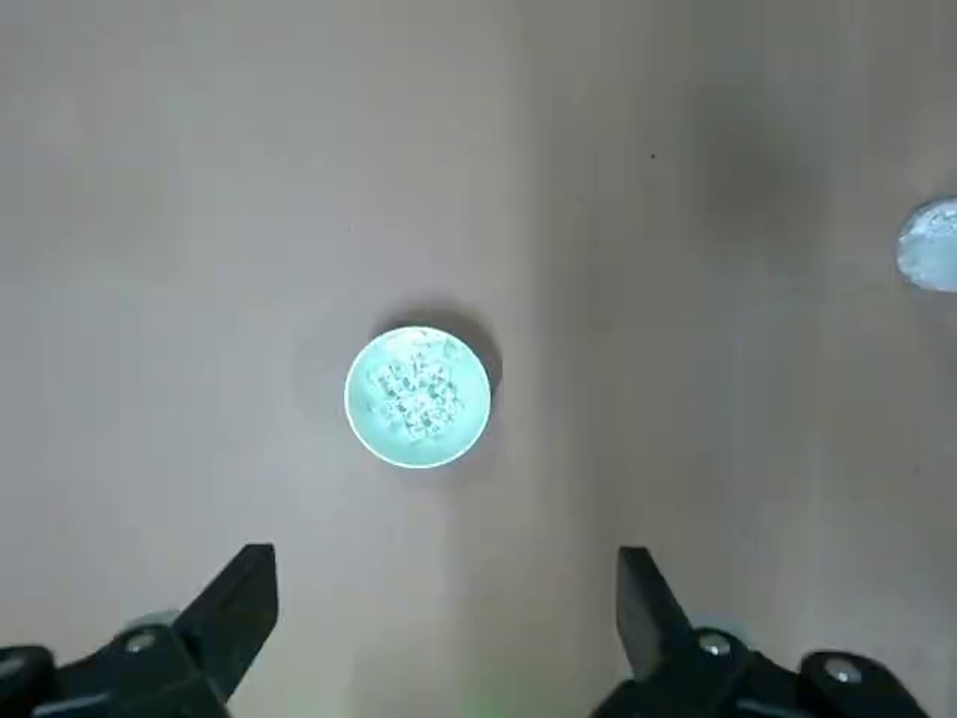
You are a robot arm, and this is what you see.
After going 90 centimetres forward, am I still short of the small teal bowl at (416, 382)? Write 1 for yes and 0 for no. 0
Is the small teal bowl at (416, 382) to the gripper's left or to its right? left
